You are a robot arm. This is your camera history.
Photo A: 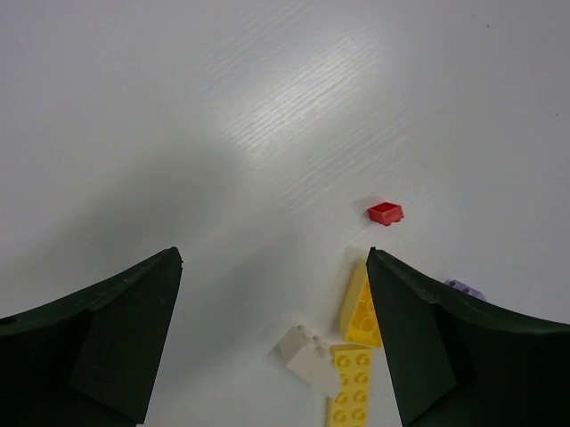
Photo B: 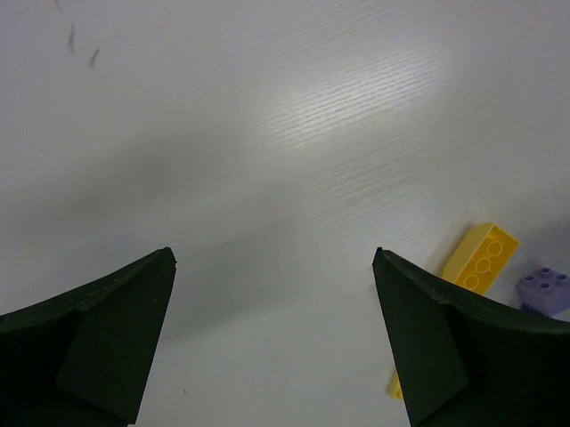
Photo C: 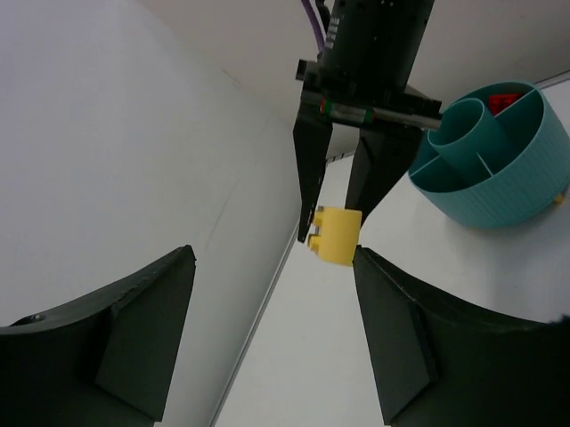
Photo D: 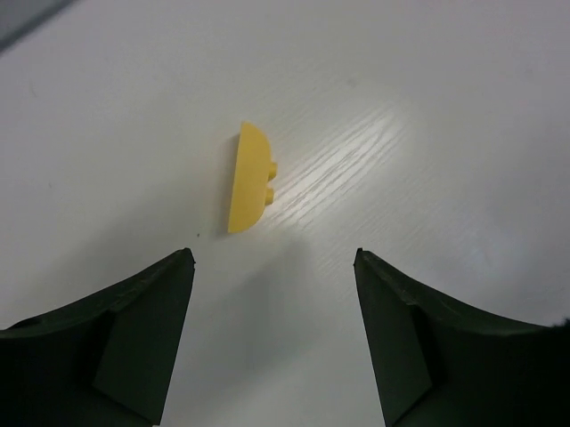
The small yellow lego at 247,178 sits 188 millimeters from the camera.
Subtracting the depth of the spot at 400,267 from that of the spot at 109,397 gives -151 millimeters.
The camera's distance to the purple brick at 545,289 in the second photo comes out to 280 millimeters.
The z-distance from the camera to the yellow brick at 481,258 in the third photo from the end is 274 millimeters.
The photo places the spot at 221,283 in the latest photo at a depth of 218 millimeters.
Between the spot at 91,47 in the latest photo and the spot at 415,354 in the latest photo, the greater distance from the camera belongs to the spot at 91,47 in the latest photo.
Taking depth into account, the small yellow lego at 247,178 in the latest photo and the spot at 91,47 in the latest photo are 128 millimeters apart.
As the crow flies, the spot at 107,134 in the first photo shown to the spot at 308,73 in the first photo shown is 138 millimeters.
